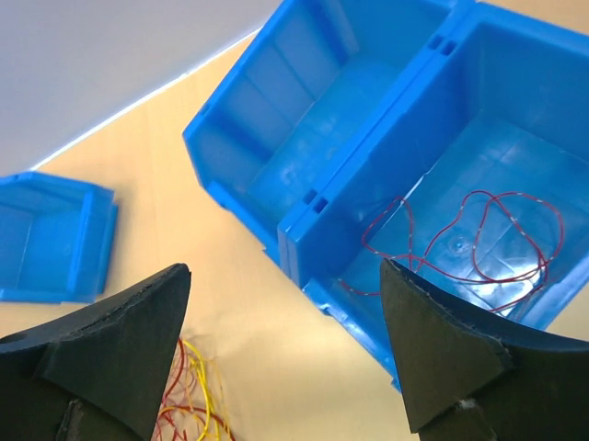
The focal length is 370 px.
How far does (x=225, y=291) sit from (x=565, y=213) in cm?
32.3

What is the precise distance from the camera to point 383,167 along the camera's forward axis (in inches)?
10.67

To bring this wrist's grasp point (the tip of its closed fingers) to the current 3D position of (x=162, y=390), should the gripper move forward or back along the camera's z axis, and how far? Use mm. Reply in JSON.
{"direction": "back", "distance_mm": 32}

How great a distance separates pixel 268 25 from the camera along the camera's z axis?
1.038ft

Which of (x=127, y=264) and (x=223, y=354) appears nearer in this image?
(x=223, y=354)

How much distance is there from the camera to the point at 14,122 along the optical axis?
1.779ft

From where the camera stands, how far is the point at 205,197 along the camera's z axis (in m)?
0.448

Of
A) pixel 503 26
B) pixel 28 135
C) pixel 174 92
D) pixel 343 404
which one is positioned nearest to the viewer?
pixel 503 26

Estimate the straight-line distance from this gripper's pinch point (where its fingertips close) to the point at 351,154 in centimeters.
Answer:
13.0

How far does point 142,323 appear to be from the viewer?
10.2 cm

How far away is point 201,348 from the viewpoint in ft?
1.302

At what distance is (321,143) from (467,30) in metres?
0.181

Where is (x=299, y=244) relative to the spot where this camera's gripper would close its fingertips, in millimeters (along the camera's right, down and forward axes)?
(7, -4, 106)

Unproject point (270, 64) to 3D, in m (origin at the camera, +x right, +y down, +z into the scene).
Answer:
(-0.024, -0.147, 0.336)

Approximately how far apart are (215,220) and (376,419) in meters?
0.268

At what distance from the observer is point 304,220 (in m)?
0.254

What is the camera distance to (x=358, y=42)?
380 mm

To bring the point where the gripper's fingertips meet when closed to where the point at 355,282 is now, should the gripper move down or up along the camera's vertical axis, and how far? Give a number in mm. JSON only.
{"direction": "down", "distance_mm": 36}

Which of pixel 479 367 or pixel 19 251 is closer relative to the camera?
pixel 479 367

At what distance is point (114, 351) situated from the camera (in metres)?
0.088

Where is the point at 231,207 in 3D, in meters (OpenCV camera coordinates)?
(-0.063, -0.016, 0.357)

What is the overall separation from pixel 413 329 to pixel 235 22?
482mm

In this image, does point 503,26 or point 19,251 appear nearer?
point 503,26

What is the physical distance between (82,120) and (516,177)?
60.3 cm

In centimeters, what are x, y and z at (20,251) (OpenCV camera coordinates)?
(-44.1, 4.5, 57.4)

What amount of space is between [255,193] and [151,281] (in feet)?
0.985

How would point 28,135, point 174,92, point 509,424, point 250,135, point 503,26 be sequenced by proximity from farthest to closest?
point 28,135 → point 174,92 → point 250,135 → point 503,26 → point 509,424
